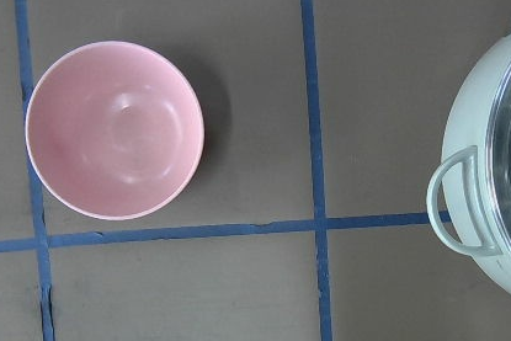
teleop here, will the pink bowl at column 115, row 123 fit between the pads at 20 centimetres open?
Yes.
What's the camera's distance to the pink bowl at column 115, row 123? (in cm) A rough figure will do.
48
